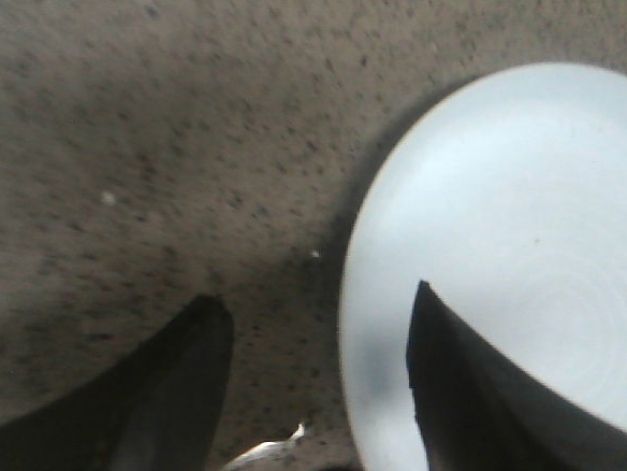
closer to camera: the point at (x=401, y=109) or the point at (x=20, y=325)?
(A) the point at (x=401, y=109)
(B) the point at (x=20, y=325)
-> B
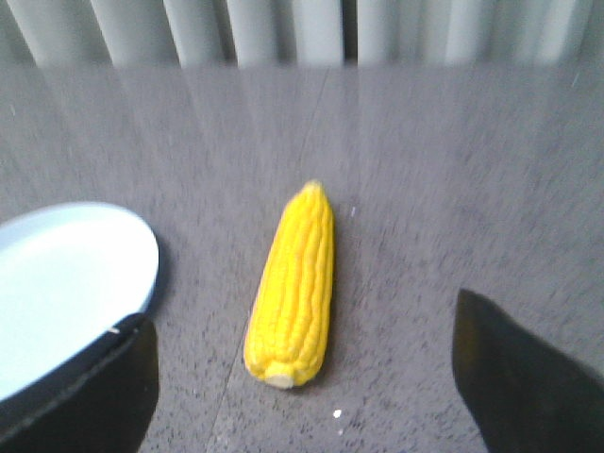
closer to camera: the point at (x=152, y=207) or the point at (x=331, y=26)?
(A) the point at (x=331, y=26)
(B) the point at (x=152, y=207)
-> B
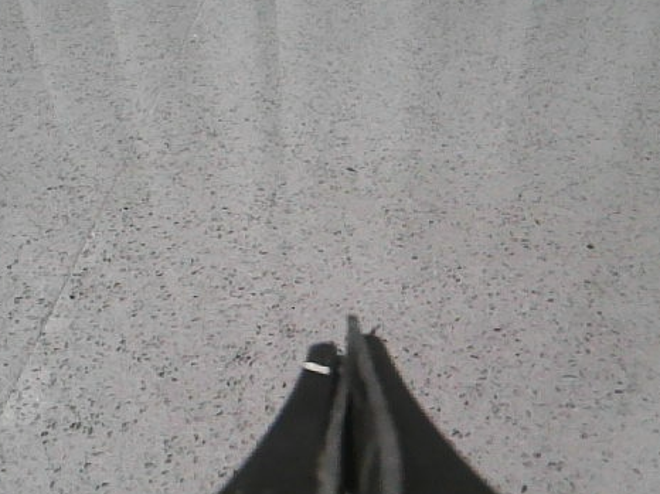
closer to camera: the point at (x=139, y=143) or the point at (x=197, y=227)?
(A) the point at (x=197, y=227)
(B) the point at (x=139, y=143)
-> A
